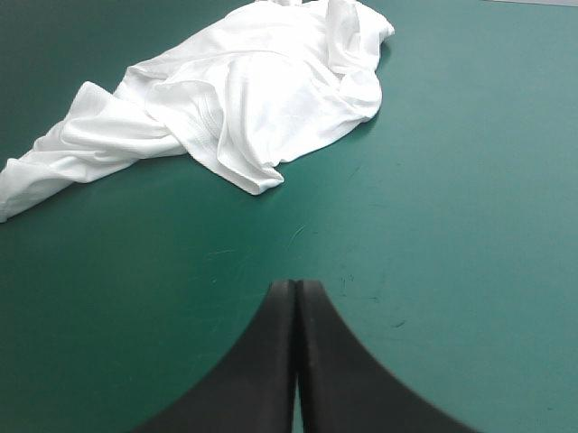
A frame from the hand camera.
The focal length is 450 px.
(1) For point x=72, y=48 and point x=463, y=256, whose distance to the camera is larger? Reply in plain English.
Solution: That's point x=72, y=48.
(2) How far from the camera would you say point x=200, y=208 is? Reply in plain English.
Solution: Roughly 0.368 meters.
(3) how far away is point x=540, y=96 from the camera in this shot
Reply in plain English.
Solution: Roughly 0.459 meters from the viewpoint.
